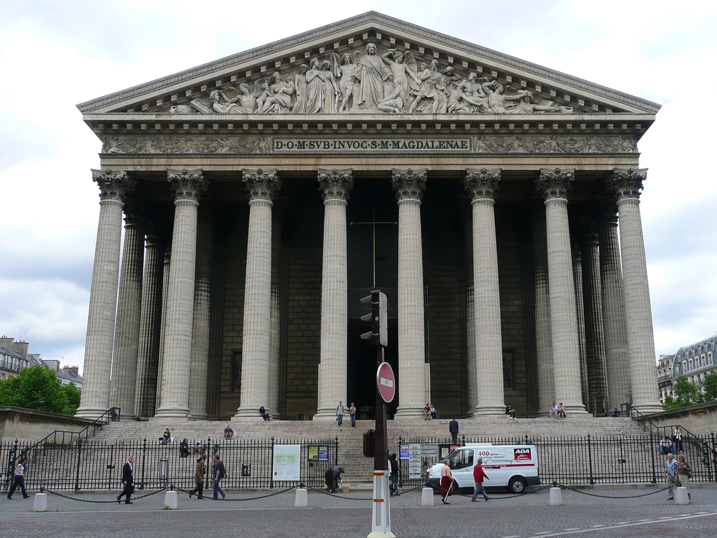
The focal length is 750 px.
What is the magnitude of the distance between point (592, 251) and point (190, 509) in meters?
28.7

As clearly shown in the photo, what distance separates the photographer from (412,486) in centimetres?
2505

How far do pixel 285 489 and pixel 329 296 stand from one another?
11.8 meters

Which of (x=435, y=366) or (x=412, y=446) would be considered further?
(x=435, y=366)

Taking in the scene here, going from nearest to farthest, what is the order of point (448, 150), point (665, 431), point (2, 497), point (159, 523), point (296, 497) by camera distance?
1. point (159, 523)
2. point (296, 497)
3. point (2, 497)
4. point (665, 431)
5. point (448, 150)

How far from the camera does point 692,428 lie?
1092 inches

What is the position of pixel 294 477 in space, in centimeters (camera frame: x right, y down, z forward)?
(-209, 683, 2466)

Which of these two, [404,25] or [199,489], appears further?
[404,25]

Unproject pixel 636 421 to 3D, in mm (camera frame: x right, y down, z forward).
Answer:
(11815, 6489, 31206)

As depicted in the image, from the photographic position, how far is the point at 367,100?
35.5 metres

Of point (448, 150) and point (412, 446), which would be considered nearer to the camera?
point (412, 446)

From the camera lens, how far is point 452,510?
1863 cm

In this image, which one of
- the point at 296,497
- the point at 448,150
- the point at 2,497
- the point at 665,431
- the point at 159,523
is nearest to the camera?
the point at 159,523

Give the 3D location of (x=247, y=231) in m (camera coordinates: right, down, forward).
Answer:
(-6.18, -2.09, 42.40)

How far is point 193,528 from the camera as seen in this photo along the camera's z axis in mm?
15187

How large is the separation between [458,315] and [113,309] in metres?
18.0

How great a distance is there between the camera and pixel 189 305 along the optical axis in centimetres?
3463

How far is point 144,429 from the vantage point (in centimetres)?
3135

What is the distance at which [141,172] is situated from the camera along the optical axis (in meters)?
35.7

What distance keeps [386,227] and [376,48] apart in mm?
9647

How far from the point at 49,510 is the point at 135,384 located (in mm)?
20247

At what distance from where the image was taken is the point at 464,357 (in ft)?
133

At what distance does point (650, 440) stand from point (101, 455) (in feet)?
65.1
